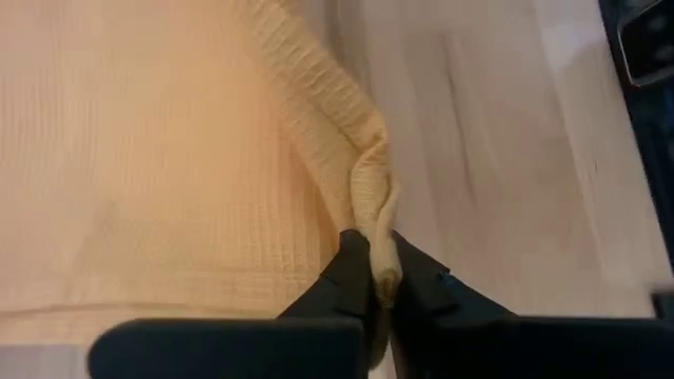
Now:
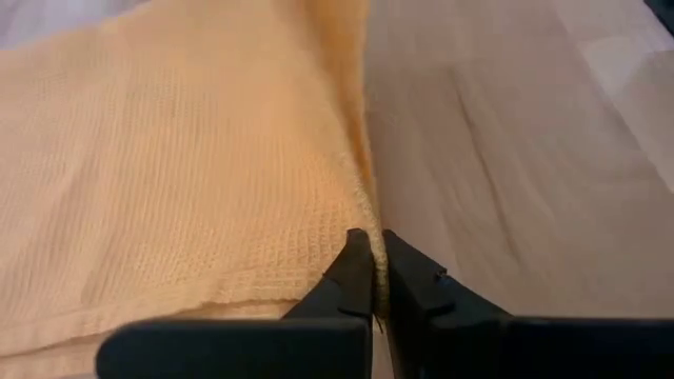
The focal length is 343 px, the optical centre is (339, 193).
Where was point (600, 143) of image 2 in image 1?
[540, 116]
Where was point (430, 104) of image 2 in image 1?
[423, 66]
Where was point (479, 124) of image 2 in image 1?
[460, 90]
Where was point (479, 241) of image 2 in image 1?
[450, 184]
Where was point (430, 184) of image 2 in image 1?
[419, 138]
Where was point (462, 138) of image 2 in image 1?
[446, 101]
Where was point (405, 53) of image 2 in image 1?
[405, 10]
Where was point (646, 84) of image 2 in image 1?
[578, 71]
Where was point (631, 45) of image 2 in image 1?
[577, 34]
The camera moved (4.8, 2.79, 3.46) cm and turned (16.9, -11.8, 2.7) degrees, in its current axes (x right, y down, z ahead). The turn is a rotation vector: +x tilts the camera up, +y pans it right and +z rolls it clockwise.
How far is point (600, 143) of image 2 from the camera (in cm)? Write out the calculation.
Match in image 1: (540, 116)
Lens distortion: small
Corrected for the turn = (540, 116) rotated by (-16.9, 11.8, -2.7) degrees = (639, 202)
Parallax in y = 202 − 143 = 59 px
Pixels from centre = 202 − 193 = 9 px
Depth = (focal length × move down − pixels from centre × move ahead) / parallax = (343 × 2.79 − 9 × 3.46) / 59 = (956.97 − 31.14) / 59 = 925.83 / 59 = 15.7 cm
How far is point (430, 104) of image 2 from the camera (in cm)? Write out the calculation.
Match in image 1: (423, 66)
Lens distortion: small
Corrected for the turn = (423, 66) rotated by (-16.9, 11.8, -2.7) degrees = (491, 162)
Parallax in x = 491 − 430 = 61 px
Pixels from centre = 491 − 339 = 152 px
Depth = (focal length × move right − pixels from centre × move ahead) / parallax = (343 × 4.8 − 152 × 3.46) / 61 = (1646.4 − 525.92) / 61 = 1120.48 / 61 = 18.4 cm
